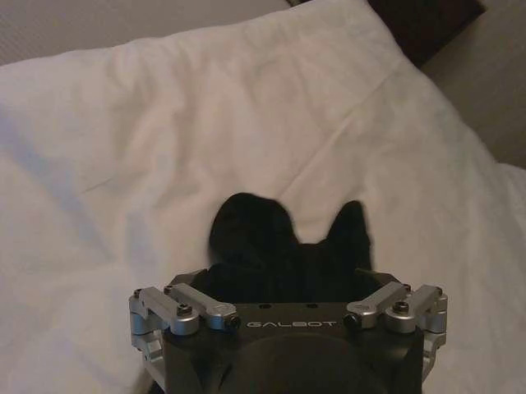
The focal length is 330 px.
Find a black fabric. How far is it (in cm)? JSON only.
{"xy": [261, 264], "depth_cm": 31.1}
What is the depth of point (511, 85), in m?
2.70
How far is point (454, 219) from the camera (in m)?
0.71
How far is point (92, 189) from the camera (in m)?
0.29
